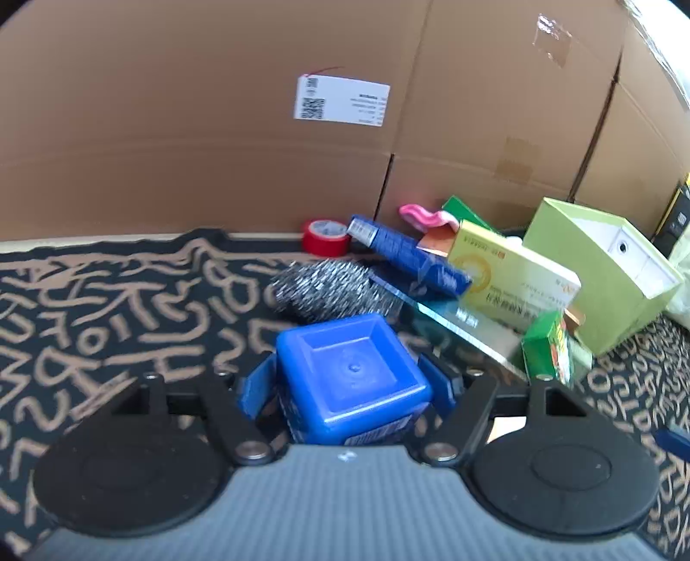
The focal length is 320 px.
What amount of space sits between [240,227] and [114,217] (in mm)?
130

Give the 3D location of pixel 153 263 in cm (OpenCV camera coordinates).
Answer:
(-15.9, -1.4, 23.0)

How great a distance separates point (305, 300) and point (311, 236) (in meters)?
0.098

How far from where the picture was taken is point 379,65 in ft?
0.755

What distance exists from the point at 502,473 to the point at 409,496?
0.020m

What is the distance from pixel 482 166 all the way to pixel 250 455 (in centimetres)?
36.5

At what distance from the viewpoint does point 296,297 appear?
20.7 cm

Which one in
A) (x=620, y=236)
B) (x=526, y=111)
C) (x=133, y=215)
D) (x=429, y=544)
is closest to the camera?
(x=429, y=544)

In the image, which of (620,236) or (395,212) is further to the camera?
(620,236)

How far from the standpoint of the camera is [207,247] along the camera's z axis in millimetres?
248

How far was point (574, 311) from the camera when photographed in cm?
25.2

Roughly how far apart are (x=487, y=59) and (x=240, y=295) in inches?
12.59

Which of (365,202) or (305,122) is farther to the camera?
(365,202)

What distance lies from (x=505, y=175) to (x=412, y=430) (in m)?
0.325

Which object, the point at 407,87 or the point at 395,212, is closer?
the point at 407,87

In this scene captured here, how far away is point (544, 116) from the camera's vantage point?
304 mm

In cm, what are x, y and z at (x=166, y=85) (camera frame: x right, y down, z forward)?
(-14.2, -15.3, 18.9)

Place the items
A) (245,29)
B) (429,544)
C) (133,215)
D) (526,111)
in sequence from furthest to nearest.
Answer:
(526,111) → (133,215) → (245,29) → (429,544)

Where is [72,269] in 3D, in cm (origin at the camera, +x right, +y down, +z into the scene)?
(-23.4, -0.9, 20.0)

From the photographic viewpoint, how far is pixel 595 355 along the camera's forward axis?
24.6 cm

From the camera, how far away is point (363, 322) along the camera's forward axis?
0.460ft

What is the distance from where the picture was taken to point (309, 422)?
109mm

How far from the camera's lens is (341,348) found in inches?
5.21
